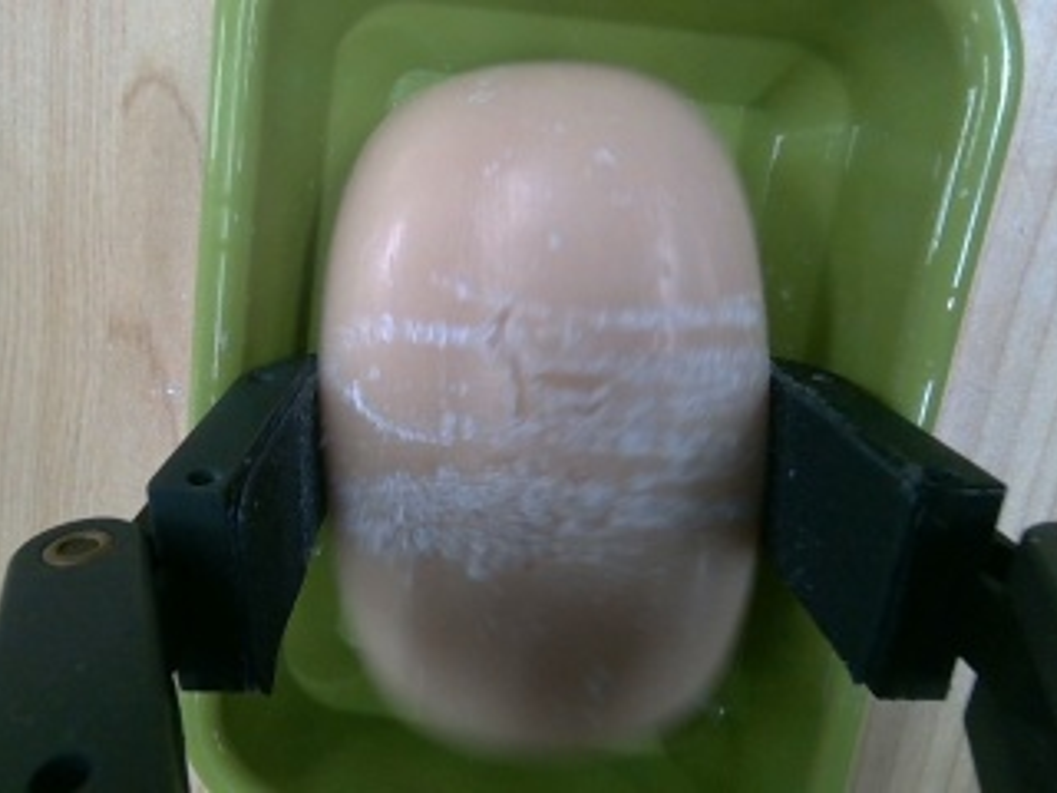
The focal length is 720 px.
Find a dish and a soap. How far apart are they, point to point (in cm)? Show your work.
Dish: pixel (255, 199), depth: about 8.5 cm
Soap: pixel (546, 398), depth: about 6.9 cm
Offset across the image: about 4.0 cm
Depth offset = 8.5 - 6.9 = 1.6 cm
Straight-line distance = sqrt(offset across the image^2 + depth offset^2) = sqrt(4.0^2 + 1.6^2) = 4.3 cm
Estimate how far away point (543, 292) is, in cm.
6.7
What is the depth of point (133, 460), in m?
0.129
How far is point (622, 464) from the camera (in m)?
0.071
